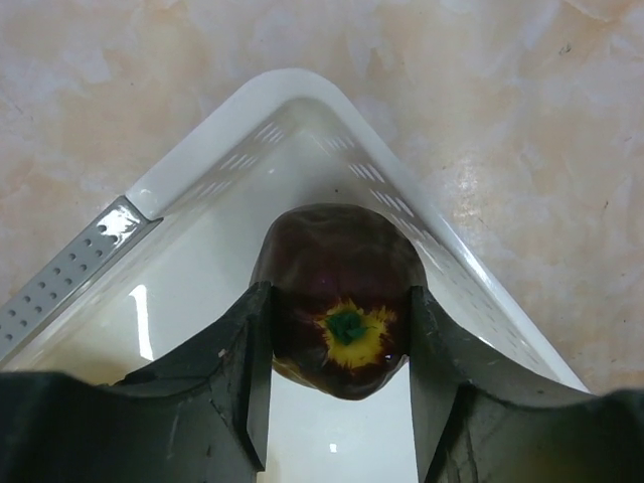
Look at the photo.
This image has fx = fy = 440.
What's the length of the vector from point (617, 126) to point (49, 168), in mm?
Roughly 273 mm.

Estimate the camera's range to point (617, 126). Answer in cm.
Its depth is about 20.9 cm.

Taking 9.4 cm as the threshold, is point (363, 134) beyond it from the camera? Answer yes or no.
yes

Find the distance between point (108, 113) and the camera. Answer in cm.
Roughly 19.8 cm.

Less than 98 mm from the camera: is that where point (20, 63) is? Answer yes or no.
no

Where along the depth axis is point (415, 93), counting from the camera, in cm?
Somewhere near 20.2 cm.

